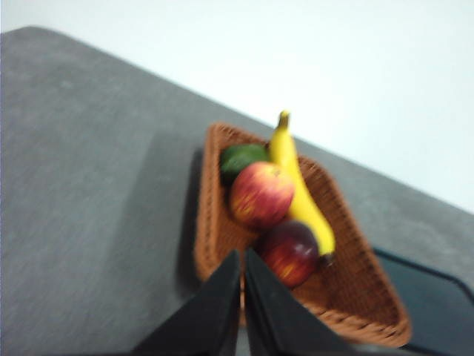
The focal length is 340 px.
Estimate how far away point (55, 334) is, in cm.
21.1
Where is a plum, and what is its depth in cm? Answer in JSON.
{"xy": [289, 253], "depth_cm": 29.6}
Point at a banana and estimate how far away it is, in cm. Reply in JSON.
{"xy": [300, 193], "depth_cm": 41.5}
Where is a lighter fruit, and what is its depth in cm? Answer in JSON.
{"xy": [261, 194], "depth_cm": 35.0}
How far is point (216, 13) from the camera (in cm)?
63.0
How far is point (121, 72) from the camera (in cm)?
62.0
